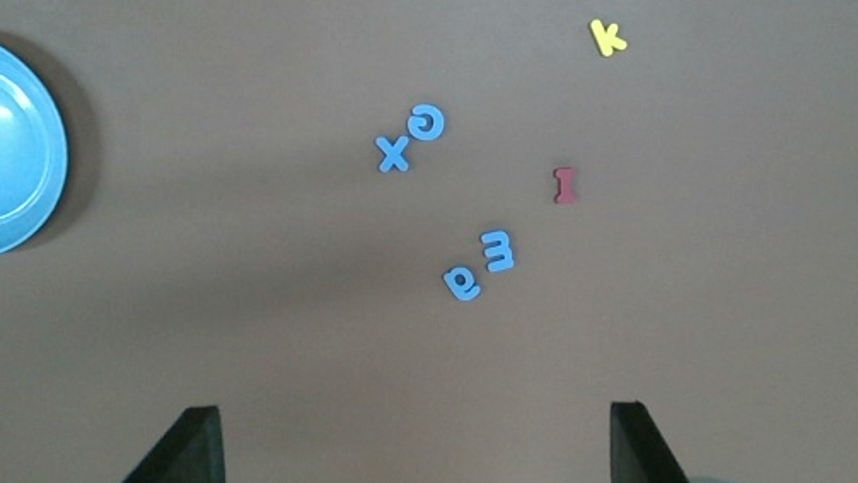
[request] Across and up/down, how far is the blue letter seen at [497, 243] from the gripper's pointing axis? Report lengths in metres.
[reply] Shift 0.048 metres right and 0.055 metres down.
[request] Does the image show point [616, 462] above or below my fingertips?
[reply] In the image, point [616, 462] is below the fingertips.
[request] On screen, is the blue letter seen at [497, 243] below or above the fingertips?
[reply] The blue letter seen at [497, 243] appears above the fingertips in the photo.
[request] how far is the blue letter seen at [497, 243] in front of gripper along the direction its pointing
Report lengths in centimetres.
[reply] Still 43.9 centimetres.
